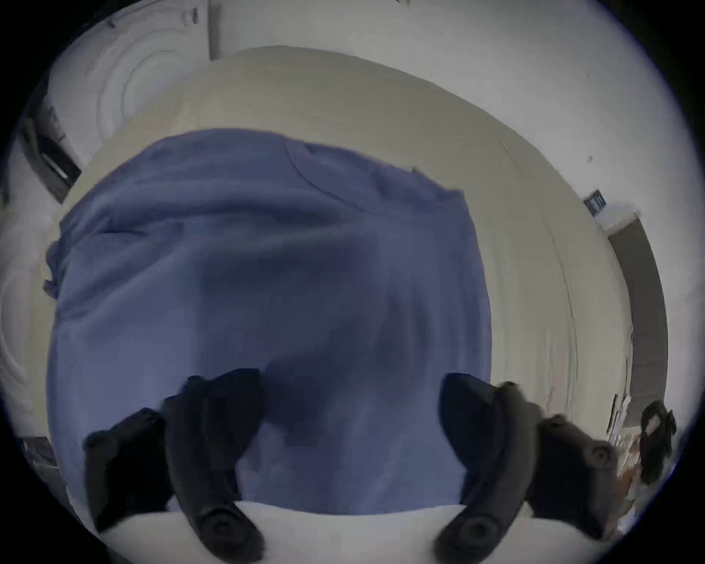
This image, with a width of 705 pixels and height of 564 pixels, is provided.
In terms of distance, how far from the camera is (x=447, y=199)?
0.17 meters

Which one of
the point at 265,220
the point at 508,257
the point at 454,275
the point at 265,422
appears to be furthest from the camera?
the point at 508,257

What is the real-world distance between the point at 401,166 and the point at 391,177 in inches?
1.10

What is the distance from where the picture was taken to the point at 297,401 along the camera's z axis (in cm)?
9.8

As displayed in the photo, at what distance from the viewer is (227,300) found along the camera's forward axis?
106mm

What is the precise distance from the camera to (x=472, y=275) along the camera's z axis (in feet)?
0.50

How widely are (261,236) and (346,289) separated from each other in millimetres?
63

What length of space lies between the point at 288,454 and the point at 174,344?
0.295ft

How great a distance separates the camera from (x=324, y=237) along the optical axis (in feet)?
0.43

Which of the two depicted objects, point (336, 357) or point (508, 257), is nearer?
point (336, 357)

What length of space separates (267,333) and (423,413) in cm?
10.7

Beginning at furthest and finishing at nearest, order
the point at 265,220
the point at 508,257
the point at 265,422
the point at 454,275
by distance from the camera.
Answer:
1. the point at 508,257
2. the point at 454,275
3. the point at 265,220
4. the point at 265,422

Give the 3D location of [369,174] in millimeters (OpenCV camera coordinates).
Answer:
(14, -91, 160)

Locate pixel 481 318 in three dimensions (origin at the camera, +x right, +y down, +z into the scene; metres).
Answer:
(0.100, 0.028, 0.142)

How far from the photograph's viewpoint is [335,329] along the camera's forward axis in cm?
11.6

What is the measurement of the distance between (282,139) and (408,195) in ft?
0.41

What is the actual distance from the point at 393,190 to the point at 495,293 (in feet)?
0.41

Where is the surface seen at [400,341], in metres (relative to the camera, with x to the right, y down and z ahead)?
(0.029, 0.036, 0.123)

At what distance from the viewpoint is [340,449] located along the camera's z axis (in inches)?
3.65

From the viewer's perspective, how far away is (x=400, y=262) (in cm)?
14.0

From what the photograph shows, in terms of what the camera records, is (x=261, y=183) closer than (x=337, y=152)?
Yes

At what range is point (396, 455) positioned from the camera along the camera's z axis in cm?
9.7
